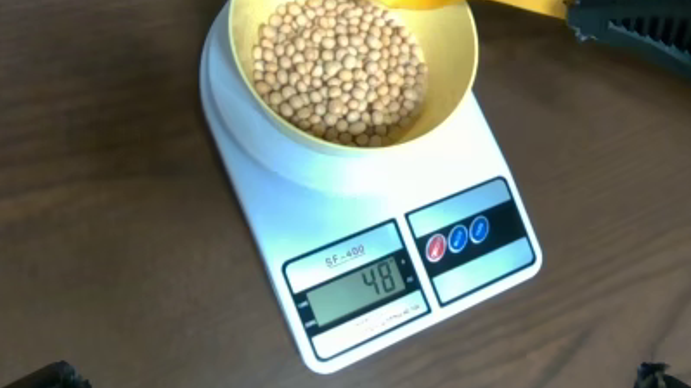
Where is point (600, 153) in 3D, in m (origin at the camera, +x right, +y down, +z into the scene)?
(0.171, -0.027, 0.372)

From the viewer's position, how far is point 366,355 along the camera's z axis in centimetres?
29.3

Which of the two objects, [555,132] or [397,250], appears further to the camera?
[555,132]

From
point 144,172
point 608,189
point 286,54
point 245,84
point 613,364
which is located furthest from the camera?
point 608,189

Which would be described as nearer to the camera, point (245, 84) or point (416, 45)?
point (245, 84)

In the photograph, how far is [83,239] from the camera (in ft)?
0.969

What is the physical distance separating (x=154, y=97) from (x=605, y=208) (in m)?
0.288

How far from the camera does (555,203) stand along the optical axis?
355 millimetres

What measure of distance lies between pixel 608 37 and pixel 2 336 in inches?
12.03

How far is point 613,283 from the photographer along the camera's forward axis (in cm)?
34.9

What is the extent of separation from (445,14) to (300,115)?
3.60 inches

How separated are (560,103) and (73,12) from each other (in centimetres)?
30.7

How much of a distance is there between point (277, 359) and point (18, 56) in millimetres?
218

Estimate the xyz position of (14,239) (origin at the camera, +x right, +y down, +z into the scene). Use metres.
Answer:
(-0.168, 0.023, 0.289)

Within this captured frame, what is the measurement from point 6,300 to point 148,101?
126 millimetres

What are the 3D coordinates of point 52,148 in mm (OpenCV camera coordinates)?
(-156, -24, 305)

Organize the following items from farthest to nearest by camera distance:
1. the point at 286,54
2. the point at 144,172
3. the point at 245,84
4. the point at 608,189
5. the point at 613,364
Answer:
the point at 608,189, the point at 613,364, the point at 144,172, the point at 286,54, the point at 245,84

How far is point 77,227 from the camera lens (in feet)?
0.973

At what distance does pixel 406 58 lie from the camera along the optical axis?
30.8 centimetres

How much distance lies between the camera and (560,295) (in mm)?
339

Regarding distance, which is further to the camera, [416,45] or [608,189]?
[608,189]

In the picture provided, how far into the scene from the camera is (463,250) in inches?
12.40

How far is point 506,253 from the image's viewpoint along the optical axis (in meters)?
0.321
